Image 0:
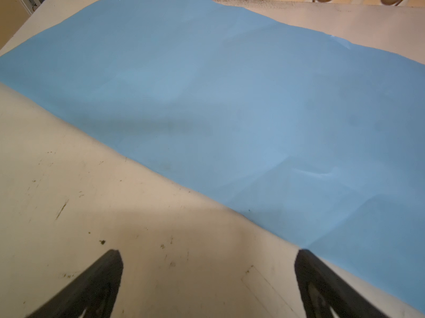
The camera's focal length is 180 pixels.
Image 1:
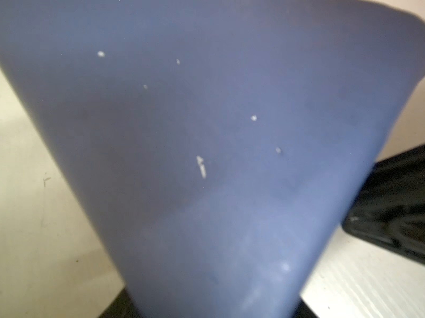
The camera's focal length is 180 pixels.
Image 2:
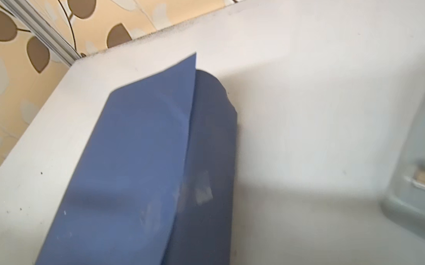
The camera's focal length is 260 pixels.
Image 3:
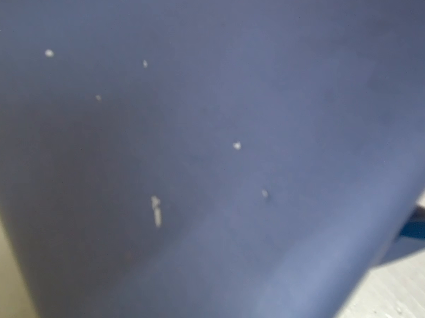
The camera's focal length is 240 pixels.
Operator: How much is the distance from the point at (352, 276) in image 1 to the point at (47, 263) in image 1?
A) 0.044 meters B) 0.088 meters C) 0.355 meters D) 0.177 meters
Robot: D
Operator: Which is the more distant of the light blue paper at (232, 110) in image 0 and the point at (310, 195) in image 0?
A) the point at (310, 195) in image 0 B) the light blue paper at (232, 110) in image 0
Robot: B
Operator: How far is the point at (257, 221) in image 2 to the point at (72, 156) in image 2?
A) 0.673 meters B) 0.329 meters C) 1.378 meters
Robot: B
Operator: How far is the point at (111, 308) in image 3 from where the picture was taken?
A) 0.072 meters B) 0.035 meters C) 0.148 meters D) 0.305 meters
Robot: A
